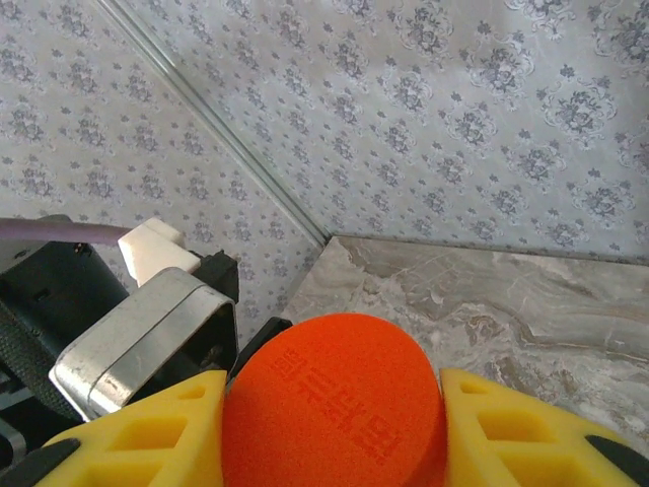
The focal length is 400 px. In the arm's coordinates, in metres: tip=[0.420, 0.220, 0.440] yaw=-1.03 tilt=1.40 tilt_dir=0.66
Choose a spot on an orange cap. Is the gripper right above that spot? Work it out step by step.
Orange cap: at (337, 405)
Going straight down, the gripper lands at: (330, 393)
Error right in the image ≈ 0.004 m
Error up in the image ≈ -0.006 m
Image right, in the arm's axes = (cos(yaw), sin(yaw)) = (cos(-1.03), sin(-1.03)) = (0.515, -0.857)
Image up, in the arm's axes = (-sin(yaw), cos(yaw)) = (0.857, 0.515)
Move = error right * image right + error up * image up = 0.004 * (0.515, -0.857) + (-0.006) * (0.857, 0.515) = (-0.003, -0.007) m
Target = tip + move = (0.420, 0.220) + (-0.003, -0.007) = (0.417, 0.213) m
Length of the move = sqrt((-0.003)^2 + (-0.007)^2) = 0.008 m
Lined up (within 0.02 m)? 0.008 < 0.02, so yes
